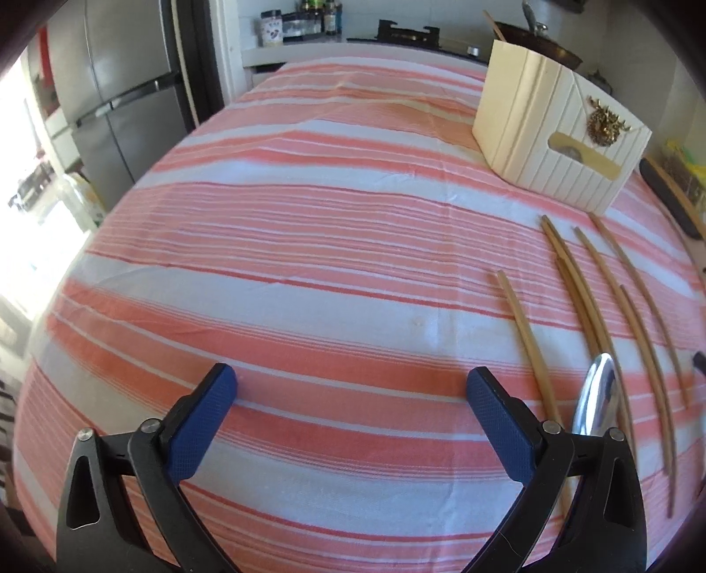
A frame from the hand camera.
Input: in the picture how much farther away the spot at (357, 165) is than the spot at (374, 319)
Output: approx. 2.7 inches
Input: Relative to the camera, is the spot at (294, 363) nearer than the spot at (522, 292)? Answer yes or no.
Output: yes
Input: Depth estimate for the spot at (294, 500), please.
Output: approx. 3.2 inches
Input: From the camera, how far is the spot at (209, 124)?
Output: approx. 10.6 inches
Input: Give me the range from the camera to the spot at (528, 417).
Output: approx. 2.7 inches
